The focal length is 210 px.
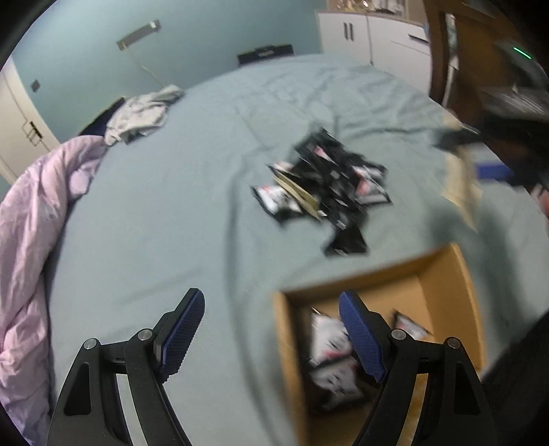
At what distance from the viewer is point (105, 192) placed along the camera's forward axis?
40.3 centimetres

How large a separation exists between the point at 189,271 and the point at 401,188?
0.317 metres

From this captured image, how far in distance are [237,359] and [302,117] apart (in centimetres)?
42.7

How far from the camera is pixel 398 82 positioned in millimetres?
448

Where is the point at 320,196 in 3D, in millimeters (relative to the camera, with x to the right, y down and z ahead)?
(59, -46, 251)

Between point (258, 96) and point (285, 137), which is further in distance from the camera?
point (258, 96)

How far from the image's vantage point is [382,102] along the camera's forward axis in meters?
0.386

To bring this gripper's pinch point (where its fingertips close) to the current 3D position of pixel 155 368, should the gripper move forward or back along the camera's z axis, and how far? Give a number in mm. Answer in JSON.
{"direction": "back", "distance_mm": 73}

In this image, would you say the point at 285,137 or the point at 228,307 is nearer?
the point at 228,307

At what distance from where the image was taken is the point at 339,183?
0.817 feet

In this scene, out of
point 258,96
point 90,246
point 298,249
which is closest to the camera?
point 298,249

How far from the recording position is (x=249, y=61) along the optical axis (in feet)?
3.819

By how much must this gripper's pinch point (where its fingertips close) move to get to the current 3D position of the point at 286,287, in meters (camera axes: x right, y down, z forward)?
(0.015, 0.024, 0.098)

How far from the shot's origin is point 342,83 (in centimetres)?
46.2

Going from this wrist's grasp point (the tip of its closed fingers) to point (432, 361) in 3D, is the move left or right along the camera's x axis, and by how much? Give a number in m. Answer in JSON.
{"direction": "right", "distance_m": 0.063}

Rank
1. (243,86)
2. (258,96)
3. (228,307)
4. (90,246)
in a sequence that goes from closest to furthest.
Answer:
(228,307), (90,246), (258,96), (243,86)

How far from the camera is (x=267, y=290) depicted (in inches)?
9.04

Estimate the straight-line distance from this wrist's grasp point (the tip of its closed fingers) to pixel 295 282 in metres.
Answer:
0.103

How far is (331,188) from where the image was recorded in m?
0.250

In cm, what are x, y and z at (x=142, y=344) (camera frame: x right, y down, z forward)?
(-5.0, 4.3, 6.3)

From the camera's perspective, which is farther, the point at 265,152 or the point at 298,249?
the point at 265,152

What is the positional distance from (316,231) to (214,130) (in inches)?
13.03

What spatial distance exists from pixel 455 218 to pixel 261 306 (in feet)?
0.972

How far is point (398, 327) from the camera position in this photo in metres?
0.162

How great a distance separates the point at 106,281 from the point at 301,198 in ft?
1.108

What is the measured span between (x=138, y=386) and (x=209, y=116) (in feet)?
1.835

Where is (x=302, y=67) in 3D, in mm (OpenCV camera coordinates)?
(103, -583, 570)
